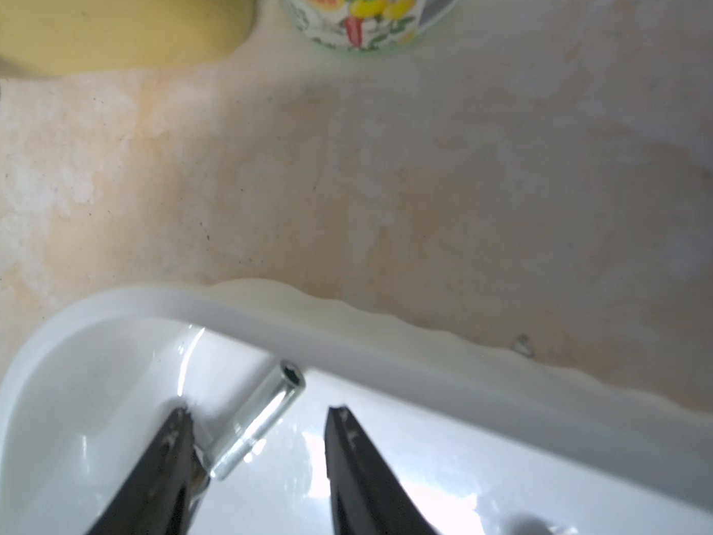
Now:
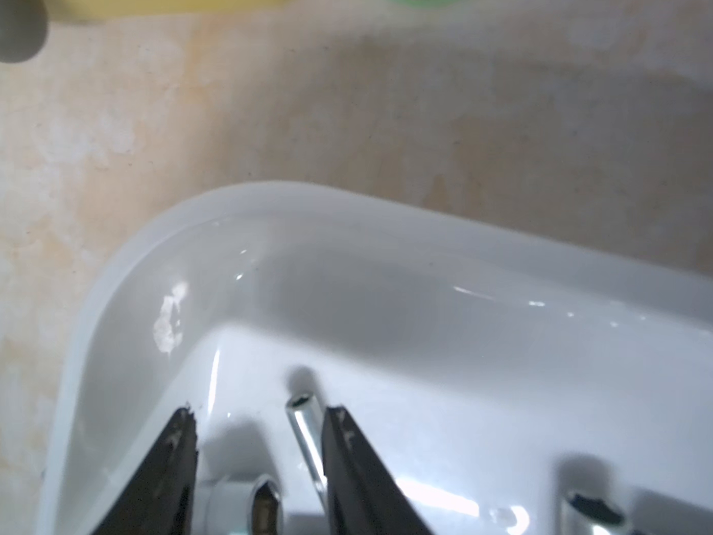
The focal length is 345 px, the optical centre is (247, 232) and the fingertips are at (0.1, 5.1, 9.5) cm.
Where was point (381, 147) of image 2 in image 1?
[326, 198]
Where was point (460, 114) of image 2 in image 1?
[403, 164]
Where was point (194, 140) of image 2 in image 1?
[148, 190]
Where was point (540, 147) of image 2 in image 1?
[483, 199]
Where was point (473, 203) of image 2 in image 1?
[418, 255]
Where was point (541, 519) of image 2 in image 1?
out of view
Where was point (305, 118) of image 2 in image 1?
[252, 169]
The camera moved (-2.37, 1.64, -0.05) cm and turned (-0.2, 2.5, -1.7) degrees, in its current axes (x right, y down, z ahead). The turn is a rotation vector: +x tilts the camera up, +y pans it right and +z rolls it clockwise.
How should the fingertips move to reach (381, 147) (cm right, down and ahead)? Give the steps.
Same point in image 1: (326, 198)
Lens distortion: small
Corrected for the turn = (326, 198) rotated by (0.2, -2.5, 1.7) degrees = (311, 199)
Parallax in x = 311 - 381 = -70 px
Pixels from centre = 311 - 247 = 64 px
Depth = (focal length × move right - pixels from centre × move ahead) / parallax = (345 × (-2.37) - 64 × (-0.05)) / (-70) = (-817.65 - (-3.2)) / (-70) = -814.45 / (-70) = 11.6 cm
Right of the camera ≈ 4.5 cm
Down from the camera ≈ -2.6 cm
From the fingertips = (right, down, depth) - fingertips = (4.5, -2.6, 11.6) - (0.1, 5.1, 9.5) = (4.4, -7.7, 2.1) cm
Between the fingers? no
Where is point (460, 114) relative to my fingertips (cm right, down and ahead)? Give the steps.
Same point in image 1: (403, 164)
Lens distortion: small
Corrected for the turn = (403, 164) rotated by (0.2, -2.5, 1.7) degrees = (387, 168)
Parallax in x = 387 - 460 = -73 px
Pixels from centre = 387 - 247 = 140 px
Depth = (focal length × move right - pixels from centre × move ahead) / parallax = (345 × (-2.37) - 140 × (-0.05)) / (-73) = (-817.65 - (-7)) / (-73) = -810.65 / (-73) = 11.1 cm
Right of the camera ≈ 6.9 cm
Down from the camera ≈ -3.5 cm
From the fingertips = (right, down, depth) - fingertips = (6.9, -3.5, 11.1) - (0.1, 5.1, 9.5) = (6.8, -8.6, 1.6) cm
Between the fingers? no
